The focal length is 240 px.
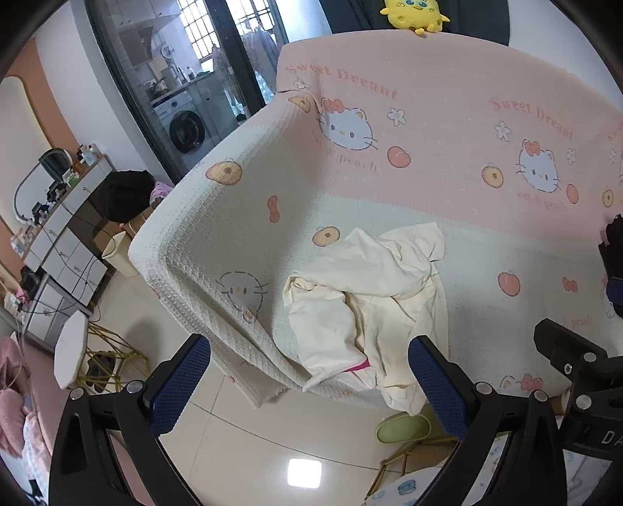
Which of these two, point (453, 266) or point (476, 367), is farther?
point (453, 266)

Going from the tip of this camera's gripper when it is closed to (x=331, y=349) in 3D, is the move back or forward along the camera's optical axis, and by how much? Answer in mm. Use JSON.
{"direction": "forward", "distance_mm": 213}

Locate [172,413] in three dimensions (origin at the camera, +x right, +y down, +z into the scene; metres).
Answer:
(-0.051, 0.056, 0.066)

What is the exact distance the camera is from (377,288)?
0.378m

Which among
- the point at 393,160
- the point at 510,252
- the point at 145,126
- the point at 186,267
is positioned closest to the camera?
the point at 186,267

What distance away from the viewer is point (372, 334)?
355 millimetres

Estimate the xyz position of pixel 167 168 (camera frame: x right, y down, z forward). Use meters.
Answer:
(-0.727, -0.478, 1.001)

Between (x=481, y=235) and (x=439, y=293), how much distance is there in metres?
0.201

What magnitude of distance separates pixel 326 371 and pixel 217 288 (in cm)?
20.9

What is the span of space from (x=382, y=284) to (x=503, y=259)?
0.300 m

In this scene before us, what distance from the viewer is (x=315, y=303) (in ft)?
1.225

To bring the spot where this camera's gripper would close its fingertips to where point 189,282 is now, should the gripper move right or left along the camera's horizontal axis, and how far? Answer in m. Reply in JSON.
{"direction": "left", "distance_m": 0.162}

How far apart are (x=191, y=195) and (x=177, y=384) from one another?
298 millimetres

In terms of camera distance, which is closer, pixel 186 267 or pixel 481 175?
pixel 186 267

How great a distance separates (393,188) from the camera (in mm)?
557

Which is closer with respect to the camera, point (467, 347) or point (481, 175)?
point (467, 347)

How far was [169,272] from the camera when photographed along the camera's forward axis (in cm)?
27.0

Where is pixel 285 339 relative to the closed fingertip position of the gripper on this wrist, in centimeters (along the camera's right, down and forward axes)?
(-4.2, 9.3, 25.5)

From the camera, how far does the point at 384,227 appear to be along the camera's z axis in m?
0.494

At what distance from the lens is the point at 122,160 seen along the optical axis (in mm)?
841

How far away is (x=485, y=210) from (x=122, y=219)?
51.62 inches

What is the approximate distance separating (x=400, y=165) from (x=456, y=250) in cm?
28.0

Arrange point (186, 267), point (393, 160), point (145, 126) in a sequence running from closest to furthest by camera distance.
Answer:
1. point (186, 267)
2. point (393, 160)
3. point (145, 126)

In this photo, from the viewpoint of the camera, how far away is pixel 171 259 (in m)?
0.272

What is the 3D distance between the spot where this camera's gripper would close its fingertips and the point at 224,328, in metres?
0.242

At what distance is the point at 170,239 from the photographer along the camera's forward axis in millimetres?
274

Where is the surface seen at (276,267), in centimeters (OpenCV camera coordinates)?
(-6.5, 1.0, 45.8)
